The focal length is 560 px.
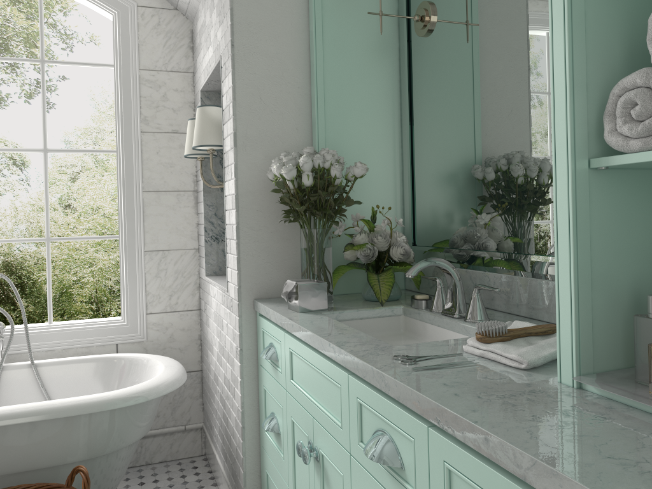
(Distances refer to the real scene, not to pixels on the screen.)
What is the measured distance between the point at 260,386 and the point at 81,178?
259 inches

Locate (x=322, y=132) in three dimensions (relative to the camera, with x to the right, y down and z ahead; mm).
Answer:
(-16, -392, 2511)

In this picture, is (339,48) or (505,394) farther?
(339,48)

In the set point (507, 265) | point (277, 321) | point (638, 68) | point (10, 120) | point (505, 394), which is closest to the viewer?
point (505, 394)

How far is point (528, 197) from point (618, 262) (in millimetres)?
735

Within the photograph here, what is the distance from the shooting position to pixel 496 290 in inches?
68.2

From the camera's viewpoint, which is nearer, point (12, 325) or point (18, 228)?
point (12, 325)

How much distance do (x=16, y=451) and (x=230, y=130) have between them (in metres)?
1.59

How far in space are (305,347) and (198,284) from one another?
191cm

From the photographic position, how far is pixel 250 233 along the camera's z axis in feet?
8.07

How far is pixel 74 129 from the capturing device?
8.00 meters

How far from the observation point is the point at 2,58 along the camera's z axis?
3.22m

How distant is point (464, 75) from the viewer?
7.16 ft

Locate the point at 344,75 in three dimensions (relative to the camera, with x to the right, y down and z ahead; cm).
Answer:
(8, -66, 255)

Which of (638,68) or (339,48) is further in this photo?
(339,48)

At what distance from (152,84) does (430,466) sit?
301 centimetres

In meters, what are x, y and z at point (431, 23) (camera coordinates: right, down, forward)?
(0.45, -0.83, 2.38)

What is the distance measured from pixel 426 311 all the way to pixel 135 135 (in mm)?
2230

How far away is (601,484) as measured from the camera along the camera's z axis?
2.37 ft

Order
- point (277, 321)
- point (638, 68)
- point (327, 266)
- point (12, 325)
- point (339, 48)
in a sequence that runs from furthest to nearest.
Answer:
point (12, 325), point (339, 48), point (327, 266), point (277, 321), point (638, 68)

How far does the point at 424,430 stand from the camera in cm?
111

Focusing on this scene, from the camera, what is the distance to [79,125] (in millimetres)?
8017

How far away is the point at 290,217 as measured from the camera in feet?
7.41
